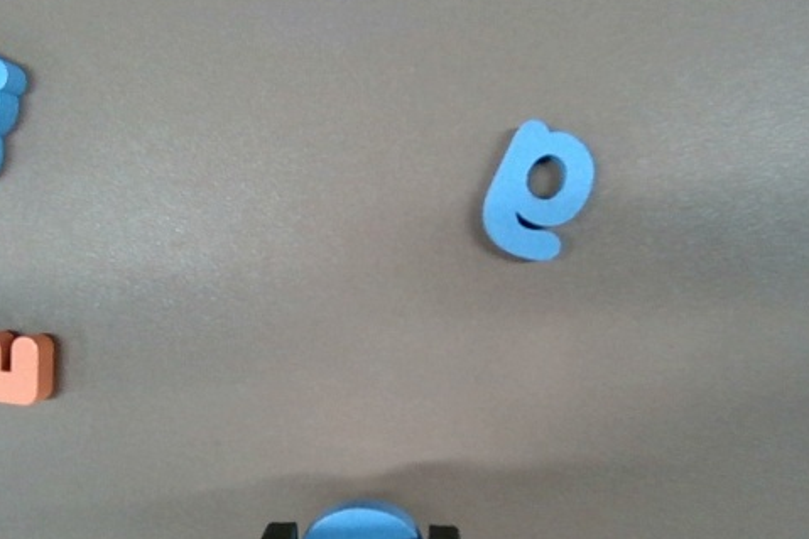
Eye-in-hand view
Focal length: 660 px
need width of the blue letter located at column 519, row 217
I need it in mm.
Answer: 23
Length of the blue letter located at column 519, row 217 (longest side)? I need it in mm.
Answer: 34
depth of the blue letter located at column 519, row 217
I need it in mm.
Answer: 173
